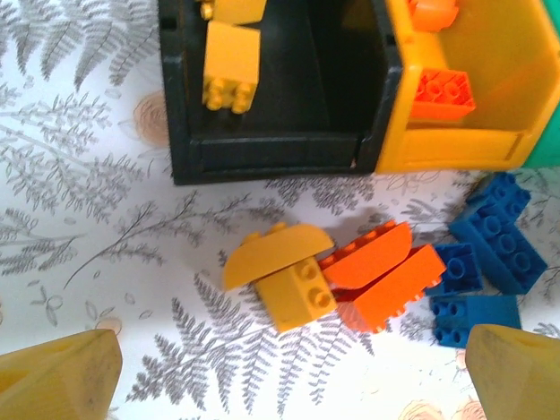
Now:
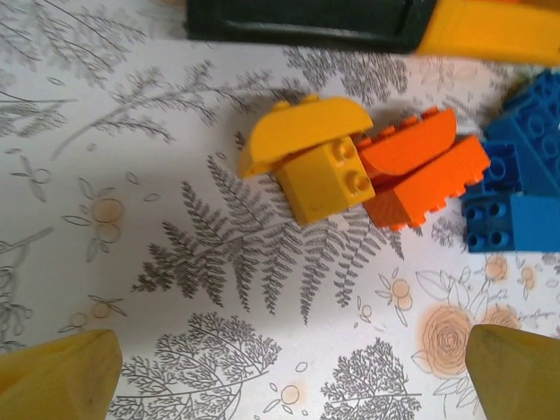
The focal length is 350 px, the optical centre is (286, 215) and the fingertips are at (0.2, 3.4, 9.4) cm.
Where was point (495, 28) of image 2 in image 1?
[442, 149]
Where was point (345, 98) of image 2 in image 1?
[307, 225]
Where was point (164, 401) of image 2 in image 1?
out of view
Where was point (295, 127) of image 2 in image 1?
[263, 255]
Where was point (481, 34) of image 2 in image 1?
[431, 155]
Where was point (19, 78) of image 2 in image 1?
[41, 221]
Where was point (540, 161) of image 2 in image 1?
[497, 258]
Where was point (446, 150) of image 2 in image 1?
[402, 261]
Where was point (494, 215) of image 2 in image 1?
[454, 315]
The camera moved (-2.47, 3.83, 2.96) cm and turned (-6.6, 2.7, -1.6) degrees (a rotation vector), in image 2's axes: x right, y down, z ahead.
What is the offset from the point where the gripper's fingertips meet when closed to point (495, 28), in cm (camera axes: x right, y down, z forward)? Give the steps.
Match in image 1: (442, 149)
Lens distortion: small
Corrected for the turn = (442, 149) rotated by (6.6, -2.7, 1.6) degrees = (429, 112)
Parallax in y = 112 - 28 = 84 px
Pixels from centre = 112 - 215 = -103 px
Depth = (focal length * move down - pixels from centre * move ahead) / parallax = (350 * 3.83 - (-103) * 2.96) / 84 = (1340.5 - (-304.88)) / 84 = 1645.38 / 84 = 19.6 cm
Right of the camera ~ 11.9 cm
Down from the camera ~ -10.7 cm
Offset = (right, down, depth) - fingertips = (11.9, -10.7, 19.6) - (0.2, 3.4, 9.4) = (11.7, -14.1, 10.2) cm
Would the fingertips close on that exact spot? no
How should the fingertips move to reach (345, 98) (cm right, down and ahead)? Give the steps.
Match in image 1: (307, 225)
Lens distortion: small
Corrected for the turn = (307, 225) rotated by (6.6, -2.7, 1.6) degrees = (291, 185)
Parallax in y = 185 - 98 = 87 px
Pixels from centre = 185 - 215 = -30 px
Depth = (focal length * move down - pixels from centre * move ahead) / parallax = (350 * 3.83 - (-30) * 2.96) / 87 = (1340.5 - (-88.8)) / 87 = 1429.3 / 87 = 16.4 cm
Right of the camera = (x - centre x) * depth / focal length = (345 - 286) * 16.4 / 350 = 2.8 cm
Down from the camera = (y - centre y) * depth / focal length = (98 - 215) * 16.4 / 350 = -5.5 cm
Offset = (right, down, depth) - fingertips = (2.8, -5.5, 16.4) - (0.2, 3.4, 9.4) = (2.6, -8.9, 7.0) cm
Would the fingertips close on that exact spot? no
